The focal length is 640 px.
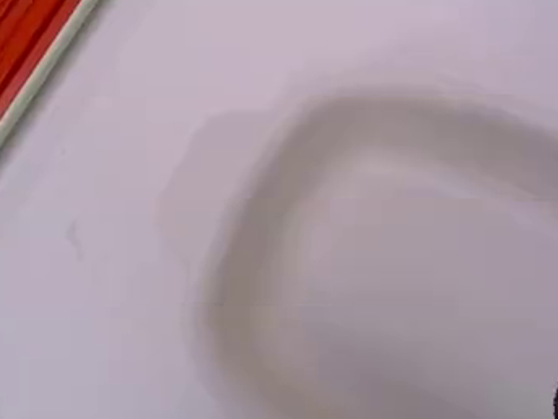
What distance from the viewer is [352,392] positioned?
0.811 feet

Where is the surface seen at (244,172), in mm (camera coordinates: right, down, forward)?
(-13, -14, 235)

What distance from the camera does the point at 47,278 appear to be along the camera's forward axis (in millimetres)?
274

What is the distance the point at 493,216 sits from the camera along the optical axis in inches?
10.28

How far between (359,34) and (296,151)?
81 mm

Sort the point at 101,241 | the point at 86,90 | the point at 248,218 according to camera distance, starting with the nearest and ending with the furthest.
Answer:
1. the point at 248,218
2. the point at 101,241
3. the point at 86,90

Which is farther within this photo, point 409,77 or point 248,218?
point 409,77

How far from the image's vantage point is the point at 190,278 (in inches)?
10.56

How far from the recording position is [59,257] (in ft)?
0.907

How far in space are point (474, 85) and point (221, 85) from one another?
11.4cm

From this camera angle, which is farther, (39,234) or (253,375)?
(39,234)

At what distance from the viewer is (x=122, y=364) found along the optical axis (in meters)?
0.261

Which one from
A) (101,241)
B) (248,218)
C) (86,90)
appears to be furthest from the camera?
(86,90)

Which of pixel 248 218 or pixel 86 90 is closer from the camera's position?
pixel 248 218

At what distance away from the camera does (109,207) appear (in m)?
0.281

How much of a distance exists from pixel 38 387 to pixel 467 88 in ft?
0.729

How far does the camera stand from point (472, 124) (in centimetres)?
24.5

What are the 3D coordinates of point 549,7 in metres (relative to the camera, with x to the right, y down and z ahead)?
(0.125, -0.093, 0.290)

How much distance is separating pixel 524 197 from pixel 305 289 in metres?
0.096

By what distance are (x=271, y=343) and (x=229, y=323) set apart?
0.075 feet

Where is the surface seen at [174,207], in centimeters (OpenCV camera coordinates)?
(-4.6, -0.1, 27.8)

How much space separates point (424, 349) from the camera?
9.82 inches
